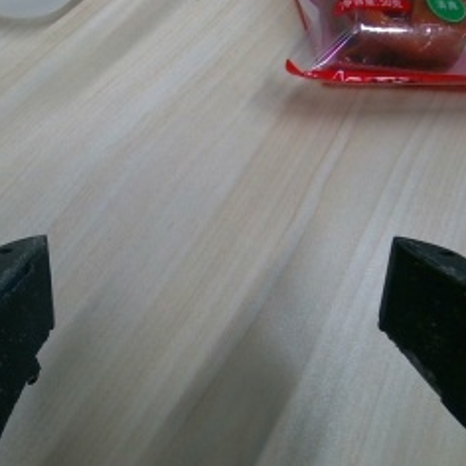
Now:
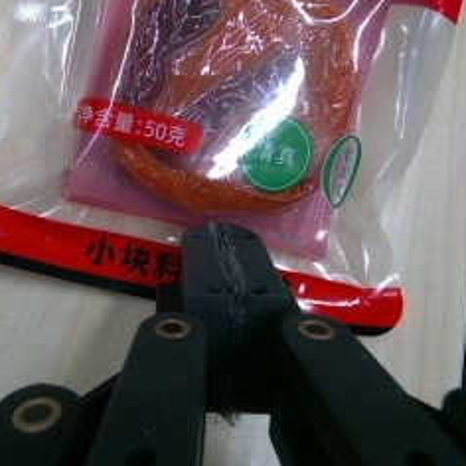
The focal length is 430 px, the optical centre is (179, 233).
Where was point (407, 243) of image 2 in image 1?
out of view
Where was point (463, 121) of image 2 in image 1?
out of view
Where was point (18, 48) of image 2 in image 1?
out of view
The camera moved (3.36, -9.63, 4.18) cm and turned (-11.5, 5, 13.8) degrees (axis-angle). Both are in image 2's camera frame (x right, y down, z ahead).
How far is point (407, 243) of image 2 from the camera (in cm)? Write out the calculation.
Same point in image 1: out of view, so can't triangulate
Depth by eye ~ 12.7 cm
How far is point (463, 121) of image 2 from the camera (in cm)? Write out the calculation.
Same point in image 1: out of view, so can't triangulate
Depth by eye ~ 14.1 cm
